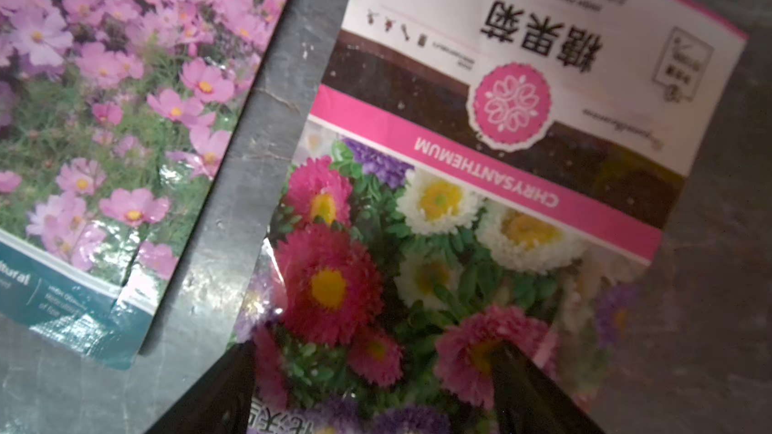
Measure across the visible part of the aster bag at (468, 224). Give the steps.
Real size ≈ 10.9 cm
Edge pixels: (293, 163), (633, 283)
Size in the image = √((633 - 293)² + (283 - 163)²) = 361 px
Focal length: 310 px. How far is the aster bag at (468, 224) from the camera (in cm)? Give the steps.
Depth = focal length · real size / size in the image = 310 · 10.9 / 361 = 9.4 cm
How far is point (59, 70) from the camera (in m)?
0.09
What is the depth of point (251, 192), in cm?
9.7
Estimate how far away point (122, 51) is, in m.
0.09
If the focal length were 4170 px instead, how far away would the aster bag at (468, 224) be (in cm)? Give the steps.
Depth = focal length · real size / size in the image = 4170 · 10.9 / 361 = 125.9 cm
